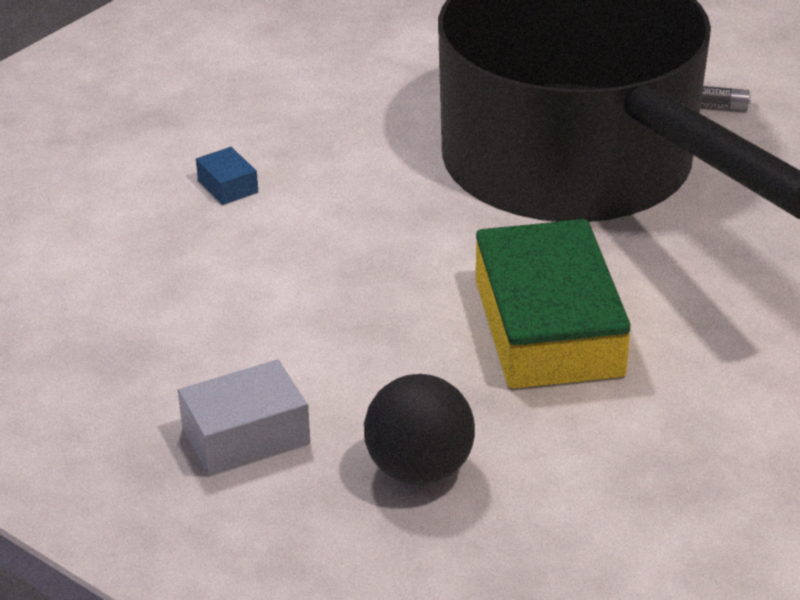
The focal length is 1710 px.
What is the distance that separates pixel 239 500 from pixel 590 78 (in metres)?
0.455

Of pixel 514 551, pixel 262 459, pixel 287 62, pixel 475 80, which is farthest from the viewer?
pixel 287 62

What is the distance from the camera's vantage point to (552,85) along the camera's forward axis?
1.186m

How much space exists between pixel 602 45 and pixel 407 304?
0.905 ft

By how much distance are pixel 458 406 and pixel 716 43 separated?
49.5 centimetres

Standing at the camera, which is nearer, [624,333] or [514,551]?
[514,551]

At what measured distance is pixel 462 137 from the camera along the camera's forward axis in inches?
42.06

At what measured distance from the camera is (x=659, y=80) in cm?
101.2

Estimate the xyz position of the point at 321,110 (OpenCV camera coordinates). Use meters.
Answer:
(-0.054, -0.130, 1.172)

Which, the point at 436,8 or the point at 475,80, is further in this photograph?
the point at 436,8

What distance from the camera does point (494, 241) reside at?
3.227 feet

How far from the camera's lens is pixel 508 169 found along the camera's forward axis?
3.450 ft

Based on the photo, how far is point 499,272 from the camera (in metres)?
0.960

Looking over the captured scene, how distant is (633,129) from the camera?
102.6cm

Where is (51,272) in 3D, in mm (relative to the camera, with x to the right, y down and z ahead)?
(-209, -17, 1028)

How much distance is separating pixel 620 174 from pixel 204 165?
0.263m

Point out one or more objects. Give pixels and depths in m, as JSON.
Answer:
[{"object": "ball", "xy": [419, 429], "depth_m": 0.842}, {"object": "block", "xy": [244, 417], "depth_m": 0.879}]

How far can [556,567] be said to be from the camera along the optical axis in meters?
0.832
